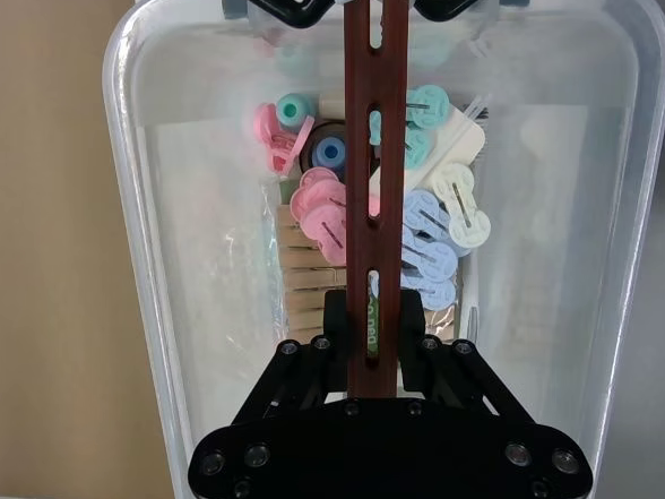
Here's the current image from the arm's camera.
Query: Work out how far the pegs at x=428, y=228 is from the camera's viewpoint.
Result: 11.5 inches.
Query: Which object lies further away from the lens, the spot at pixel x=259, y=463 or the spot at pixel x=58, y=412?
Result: The spot at pixel x=58, y=412.
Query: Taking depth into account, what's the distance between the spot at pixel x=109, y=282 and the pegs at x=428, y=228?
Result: 11.6 inches.
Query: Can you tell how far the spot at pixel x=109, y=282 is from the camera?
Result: 16.0 inches.
